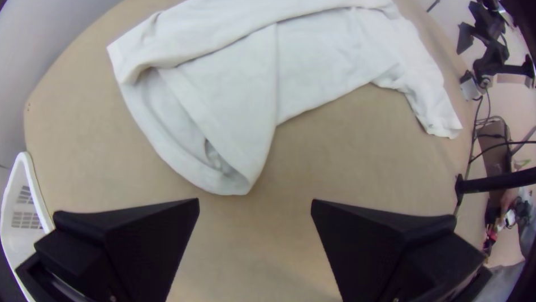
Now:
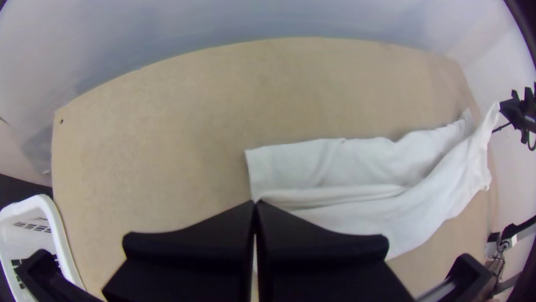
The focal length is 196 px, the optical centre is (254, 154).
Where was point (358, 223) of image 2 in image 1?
[178, 40]
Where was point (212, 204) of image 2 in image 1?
[95, 82]
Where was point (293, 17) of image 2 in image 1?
out of view
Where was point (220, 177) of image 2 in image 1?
[98, 68]
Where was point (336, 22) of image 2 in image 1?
out of view
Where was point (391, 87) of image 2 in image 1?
out of view
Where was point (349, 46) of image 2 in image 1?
out of view
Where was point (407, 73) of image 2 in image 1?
out of view
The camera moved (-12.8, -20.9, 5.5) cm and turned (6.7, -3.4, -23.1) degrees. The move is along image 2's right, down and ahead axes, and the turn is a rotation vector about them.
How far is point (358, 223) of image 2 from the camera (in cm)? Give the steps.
In image 1: (178, 40)
Lens distortion: too large to triangulate
Estimated depth ~ 16.6 cm
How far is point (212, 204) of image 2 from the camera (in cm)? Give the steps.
In image 1: (95, 82)
Lens distortion: too large to triangulate
Estimated depth ~ 17.5 cm
